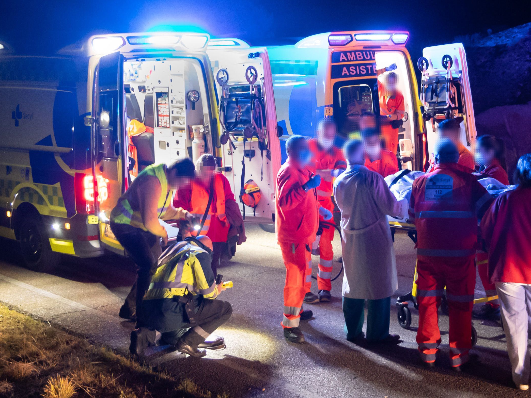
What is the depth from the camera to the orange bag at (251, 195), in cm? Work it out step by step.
Opposite edges: (251, 179), (251, 207)
Real size across the view ≈ 37.1 cm
Apparent size = 207 − 179 = 28 px
Focal length ≈ 560 px
Distance = focal length × real size ÷ apparent size = 560 × 37.1 ÷ 28 = 742.0 cm
